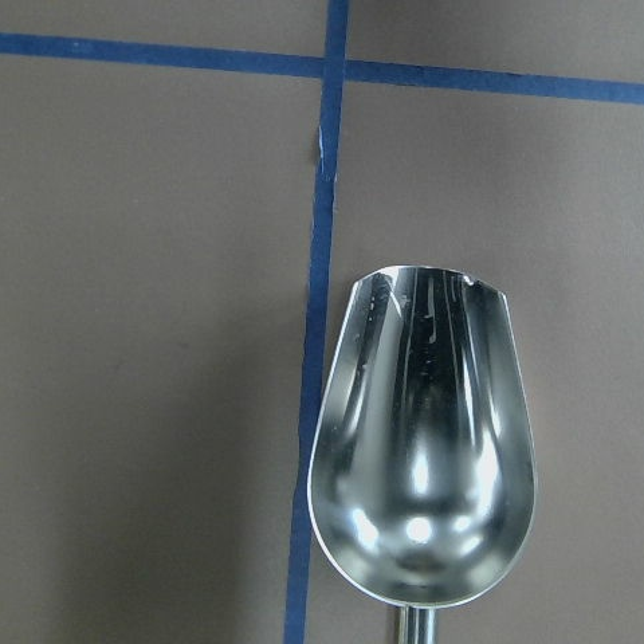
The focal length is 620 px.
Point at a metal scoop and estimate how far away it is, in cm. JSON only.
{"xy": [421, 444], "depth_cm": 27.9}
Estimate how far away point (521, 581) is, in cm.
30.9
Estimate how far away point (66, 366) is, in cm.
29.8
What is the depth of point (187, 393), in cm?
30.1
